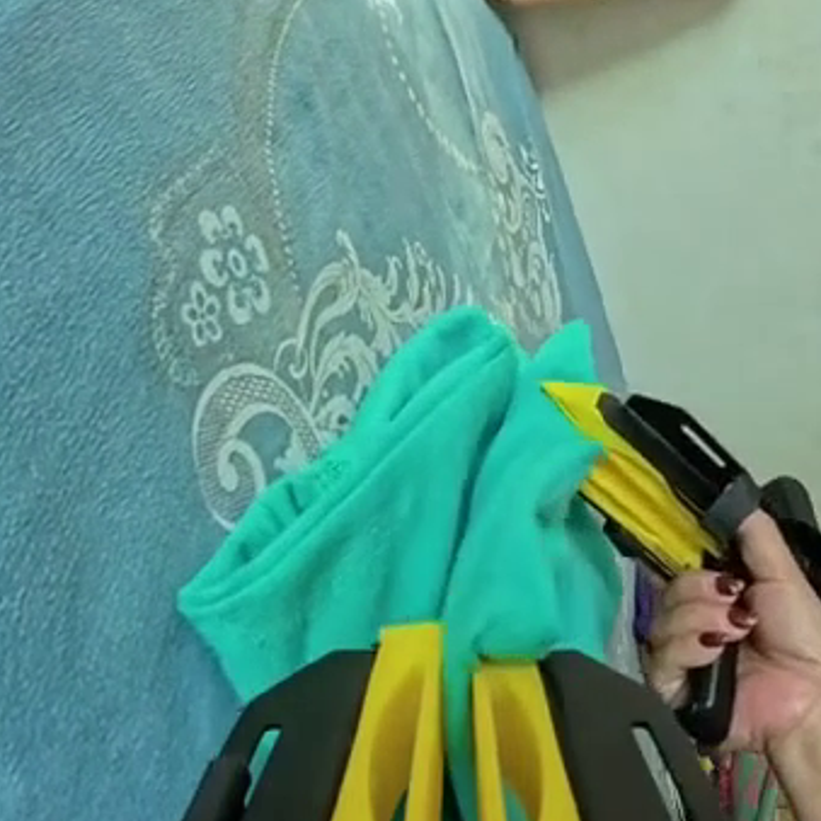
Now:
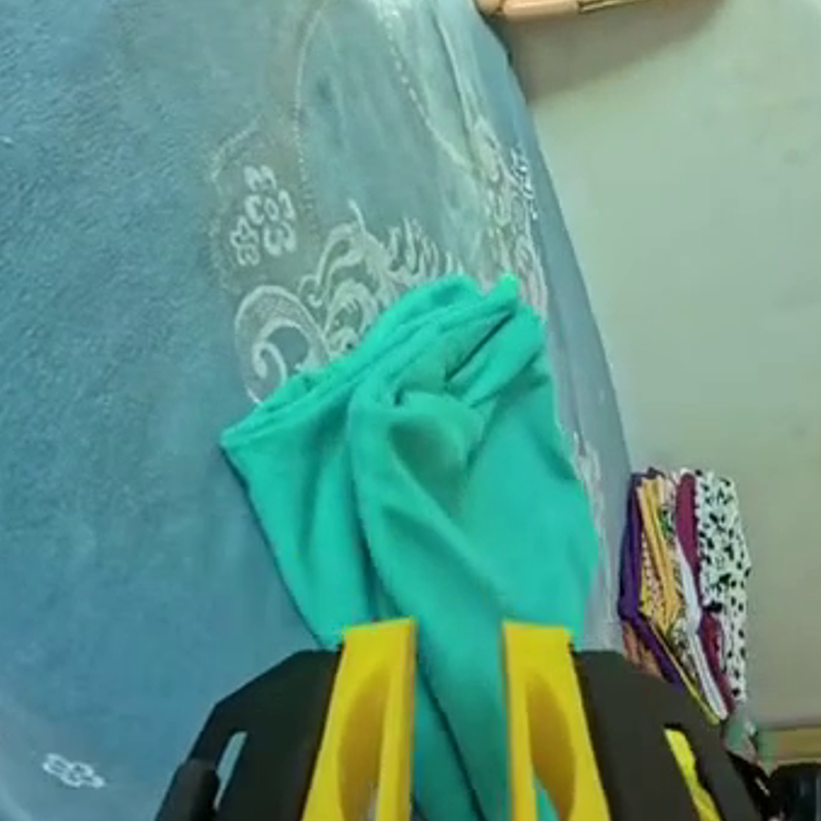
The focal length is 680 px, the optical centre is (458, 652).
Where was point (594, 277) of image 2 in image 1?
[608, 277]
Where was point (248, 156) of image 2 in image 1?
[203, 197]
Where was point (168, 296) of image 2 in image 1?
[93, 421]
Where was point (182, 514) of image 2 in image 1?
[131, 716]
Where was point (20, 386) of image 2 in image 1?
out of view
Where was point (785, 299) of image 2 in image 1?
[808, 301]
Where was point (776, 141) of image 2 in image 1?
[802, 136]
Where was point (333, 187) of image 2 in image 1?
[316, 219]
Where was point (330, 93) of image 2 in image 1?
[314, 101]
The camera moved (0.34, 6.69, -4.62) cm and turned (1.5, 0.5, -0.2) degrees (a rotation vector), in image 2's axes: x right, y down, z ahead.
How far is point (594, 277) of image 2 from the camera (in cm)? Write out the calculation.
In image 1: (608, 277)
Lens distortion: too large to triangulate
Depth by eye: about 113.3 cm
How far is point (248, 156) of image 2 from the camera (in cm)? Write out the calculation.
In image 1: (203, 197)
Lens distortion: too large to triangulate
Depth by eye: about 25.0 cm
